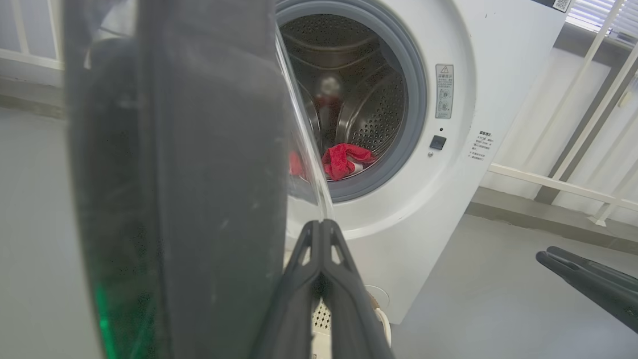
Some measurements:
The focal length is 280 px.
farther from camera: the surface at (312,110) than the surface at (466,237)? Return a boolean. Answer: false
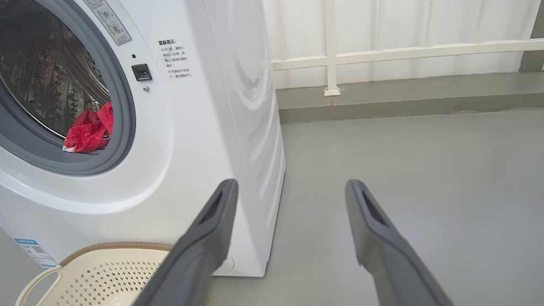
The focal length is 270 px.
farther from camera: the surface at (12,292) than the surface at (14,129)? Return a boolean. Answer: true
